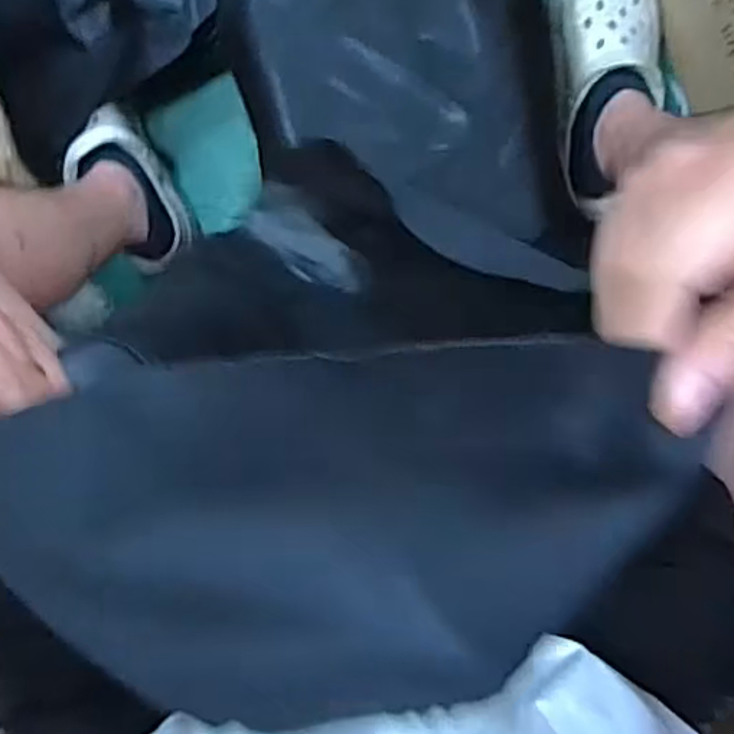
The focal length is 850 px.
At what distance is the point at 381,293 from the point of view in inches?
25.39

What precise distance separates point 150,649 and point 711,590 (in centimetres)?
30.9

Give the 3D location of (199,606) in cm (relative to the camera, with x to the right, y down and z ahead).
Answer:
(-5.0, 7.2, 25.4)

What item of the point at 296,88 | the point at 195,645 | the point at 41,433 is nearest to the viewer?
the point at 41,433

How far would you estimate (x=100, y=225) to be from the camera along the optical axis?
735 millimetres

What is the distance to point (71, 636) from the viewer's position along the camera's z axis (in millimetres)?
258

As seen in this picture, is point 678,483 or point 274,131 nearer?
point 678,483

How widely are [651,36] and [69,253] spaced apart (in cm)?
60.1

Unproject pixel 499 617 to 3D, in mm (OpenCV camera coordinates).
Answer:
(43, 81, 280)

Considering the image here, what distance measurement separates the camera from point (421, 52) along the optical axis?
0.705 meters

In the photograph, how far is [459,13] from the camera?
689mm

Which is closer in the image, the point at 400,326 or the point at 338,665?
the point at 338,665

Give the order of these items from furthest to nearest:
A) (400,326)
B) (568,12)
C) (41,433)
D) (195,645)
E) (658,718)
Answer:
(568,12) → (400,326) → (658,718) → (195,645) → (41,433)

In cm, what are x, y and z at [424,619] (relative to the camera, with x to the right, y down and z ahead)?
(1.8, 8.0, 27.4)

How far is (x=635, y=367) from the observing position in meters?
0.241

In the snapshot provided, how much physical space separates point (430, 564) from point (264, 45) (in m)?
0.564

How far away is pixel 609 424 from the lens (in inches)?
9.84

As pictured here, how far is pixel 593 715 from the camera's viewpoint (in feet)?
1.323

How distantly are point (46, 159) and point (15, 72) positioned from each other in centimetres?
9.0

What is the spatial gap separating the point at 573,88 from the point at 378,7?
0.805 ft

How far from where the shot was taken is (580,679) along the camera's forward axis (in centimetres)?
41.7

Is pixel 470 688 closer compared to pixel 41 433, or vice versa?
pixel 41 433

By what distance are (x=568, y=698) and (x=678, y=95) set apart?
709mm
